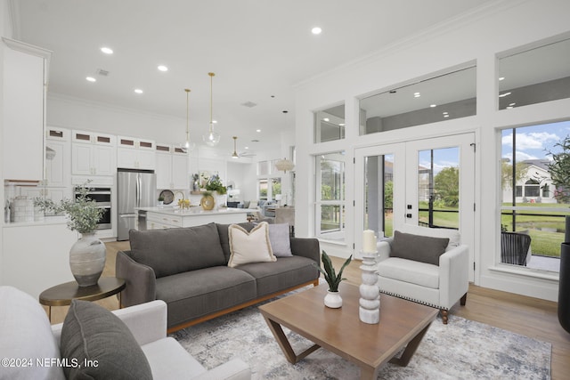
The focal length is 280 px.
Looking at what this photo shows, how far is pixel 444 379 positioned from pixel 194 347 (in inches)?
67.6

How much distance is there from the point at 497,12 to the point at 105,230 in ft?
26.7

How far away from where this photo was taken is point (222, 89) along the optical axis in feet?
19.5

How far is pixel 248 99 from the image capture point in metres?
6.51

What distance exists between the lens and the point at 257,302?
2.63 meters

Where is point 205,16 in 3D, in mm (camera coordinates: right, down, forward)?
(-1012, -2205, 3543)

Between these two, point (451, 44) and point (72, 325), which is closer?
point (72, 325)

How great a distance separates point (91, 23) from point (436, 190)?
17.2 feet

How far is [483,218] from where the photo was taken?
11.4 ft

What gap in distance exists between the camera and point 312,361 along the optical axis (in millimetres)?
1935

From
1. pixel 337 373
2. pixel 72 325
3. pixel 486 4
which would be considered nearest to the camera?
pixel 72 325

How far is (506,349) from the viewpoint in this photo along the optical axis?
6.87 ft

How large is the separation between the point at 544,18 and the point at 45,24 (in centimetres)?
610

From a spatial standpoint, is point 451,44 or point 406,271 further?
point 451,44

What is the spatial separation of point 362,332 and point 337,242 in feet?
11.7

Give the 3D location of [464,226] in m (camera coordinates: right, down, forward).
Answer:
(2.35, 0.48, 3.65)

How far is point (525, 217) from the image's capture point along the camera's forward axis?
3318 mm

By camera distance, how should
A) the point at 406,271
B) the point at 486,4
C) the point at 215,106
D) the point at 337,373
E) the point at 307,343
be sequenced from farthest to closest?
the point at 215,106, the point at 486,4, the point at 406,271, the point at 307,343, the point at 337,373

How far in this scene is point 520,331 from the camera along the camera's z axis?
2369 mm

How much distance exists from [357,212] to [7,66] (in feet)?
15.6

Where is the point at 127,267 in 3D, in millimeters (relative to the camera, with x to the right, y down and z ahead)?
(-1253, 618, 2225)

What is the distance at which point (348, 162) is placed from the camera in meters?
4.91

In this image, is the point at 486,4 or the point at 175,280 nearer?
the point at 175,280
